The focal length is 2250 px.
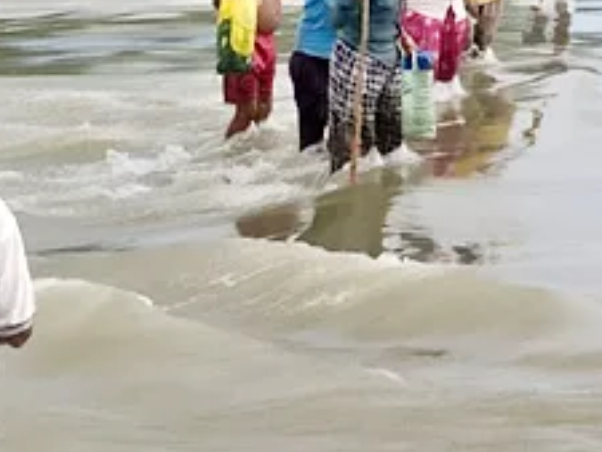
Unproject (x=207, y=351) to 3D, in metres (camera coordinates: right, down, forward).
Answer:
(-0.35, 0.47, 8.46)

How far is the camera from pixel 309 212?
1114 cm

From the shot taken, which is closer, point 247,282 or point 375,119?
point 247,282

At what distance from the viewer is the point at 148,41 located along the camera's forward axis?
18.4 m

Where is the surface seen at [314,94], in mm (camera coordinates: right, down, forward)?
(71, -695, 11911)

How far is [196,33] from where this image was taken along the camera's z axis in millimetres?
18821

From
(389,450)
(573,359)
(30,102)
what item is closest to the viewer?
(389,450)

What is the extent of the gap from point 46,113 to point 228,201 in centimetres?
336

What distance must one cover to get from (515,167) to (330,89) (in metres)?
1.19

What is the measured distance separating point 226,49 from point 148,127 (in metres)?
1.88

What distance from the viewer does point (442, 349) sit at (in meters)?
8.58

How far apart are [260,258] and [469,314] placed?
1.34 meters

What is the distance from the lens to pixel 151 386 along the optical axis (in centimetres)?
810

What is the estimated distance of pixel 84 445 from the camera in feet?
23.8

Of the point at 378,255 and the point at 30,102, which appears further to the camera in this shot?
the point at 30,102

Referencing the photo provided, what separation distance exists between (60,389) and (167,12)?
1274 cm

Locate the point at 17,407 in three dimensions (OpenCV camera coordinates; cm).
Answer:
(-98, 63, 784)

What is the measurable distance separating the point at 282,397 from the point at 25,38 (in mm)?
11625

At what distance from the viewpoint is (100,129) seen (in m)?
13.9

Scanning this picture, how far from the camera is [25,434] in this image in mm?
7399

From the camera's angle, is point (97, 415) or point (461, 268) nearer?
point (97, 415)

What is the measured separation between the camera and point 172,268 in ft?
32.8

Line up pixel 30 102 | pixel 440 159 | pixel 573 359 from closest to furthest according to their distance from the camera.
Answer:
pixel 573 359 → pixel 440 159 → pixel 30 102
